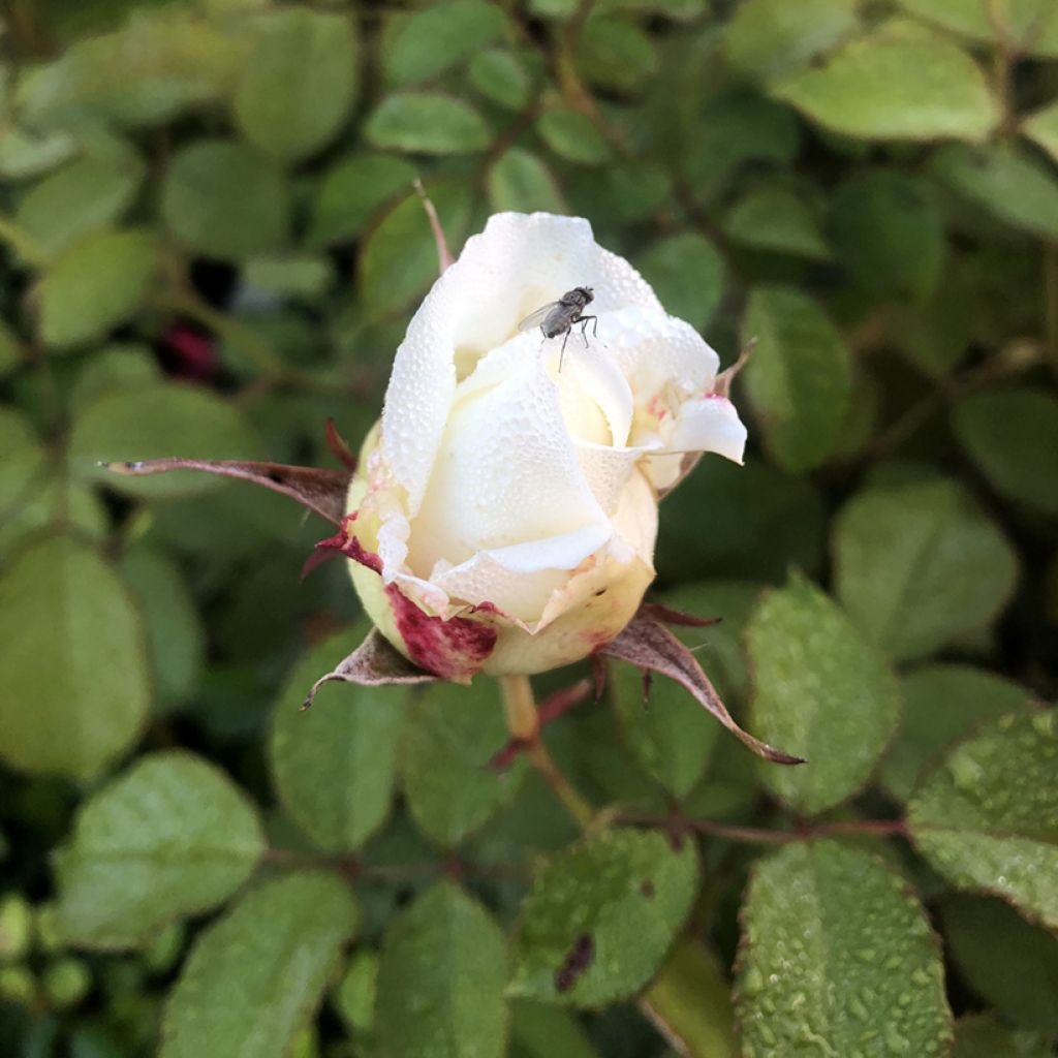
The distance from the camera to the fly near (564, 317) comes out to 11.8 centimetres.
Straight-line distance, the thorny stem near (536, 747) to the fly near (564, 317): 6.0 centimetres.
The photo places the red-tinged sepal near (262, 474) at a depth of 12.6 centimetres.
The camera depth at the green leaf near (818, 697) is 15.4 centimetres.
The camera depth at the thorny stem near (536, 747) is 16.0 centimetres.
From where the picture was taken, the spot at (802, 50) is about 18.9 centimetres away.
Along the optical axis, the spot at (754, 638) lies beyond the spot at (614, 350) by 3.5 centimetres.
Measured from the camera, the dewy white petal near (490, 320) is 12.4 centimetres away.
